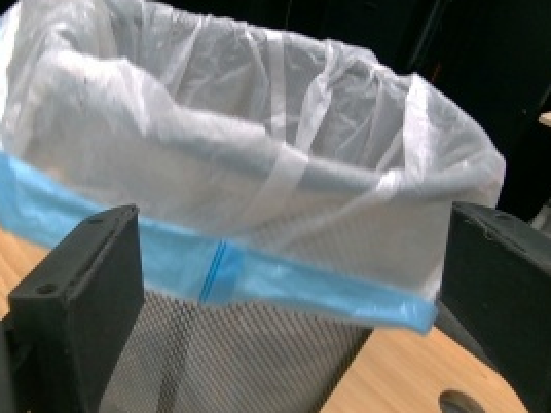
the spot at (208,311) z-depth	196 millimeters
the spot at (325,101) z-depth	331 millimeters
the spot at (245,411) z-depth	250 millimeters
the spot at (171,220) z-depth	148 millimeters
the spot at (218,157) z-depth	139 millimeters
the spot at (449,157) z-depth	253 millimeters
